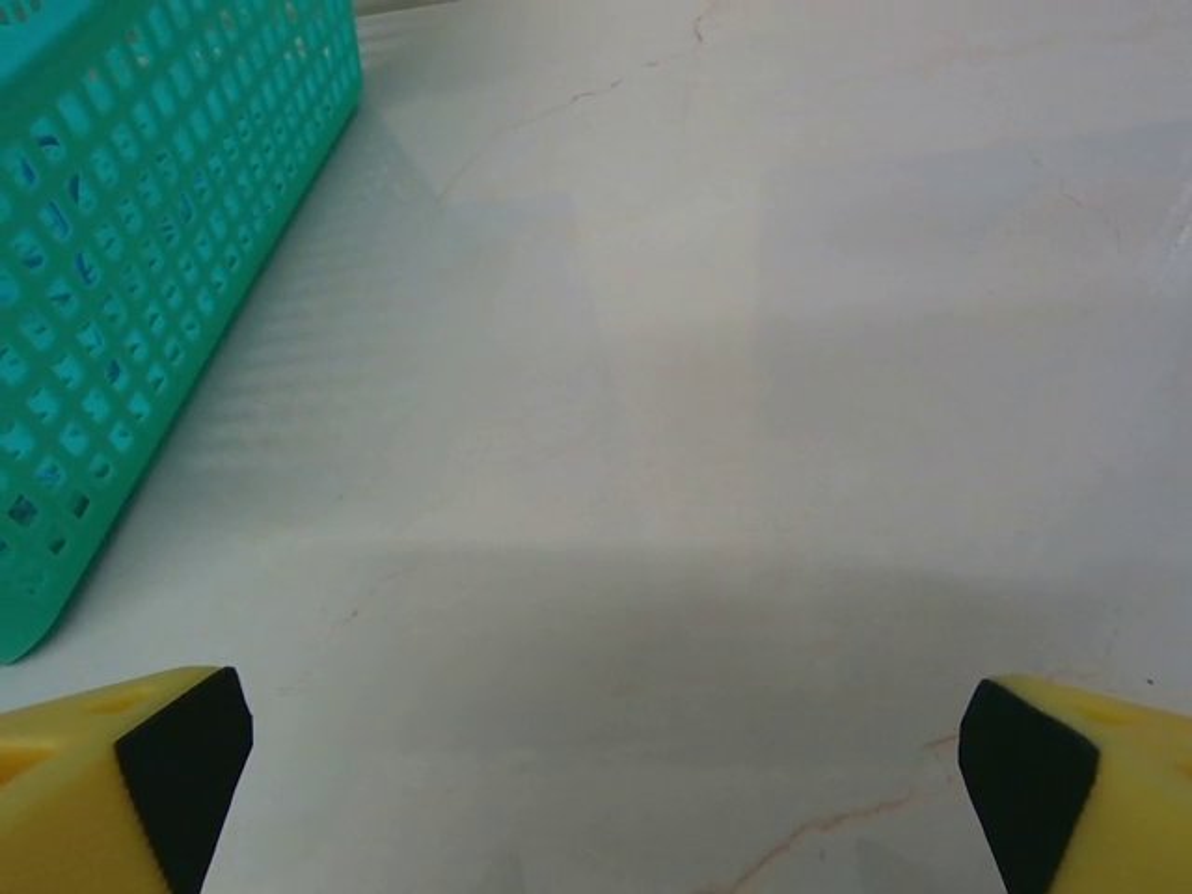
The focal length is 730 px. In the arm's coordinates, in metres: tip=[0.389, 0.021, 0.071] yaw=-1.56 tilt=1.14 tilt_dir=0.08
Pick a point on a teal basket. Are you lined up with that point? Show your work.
Teal basket: pixel (172, 125)
Spot straight below the gripper: (645, 809)
Gap right in the picture ≈ -0.113 m
Gap up in the picture ≈ 0.155 m
Picture right, in the arm's axes = (cos(yaw), sin(yaw)) = (cos(-1.56), sin(-1.56)) = (0.011, -1.000)
Picture up, in the arm's axes = (-sin(yaw), cos(yaw)) = (1.000, 0.011)
Move = gap right × picture right + gap up × picture up = -0.113 × (0.011, -1.000) + 0.155 × (1.000, 0.011) = (0.154, 0.115) m
New position = tip + move = (0.389, 0.021) + (0.154, 0.115) = (0.543, 0.136) m
Length of the move = √(0.154² + 0.115²) = 0.192 m
Lined up (within 0.02 m)? 0.192 ≥ 0.02, so no
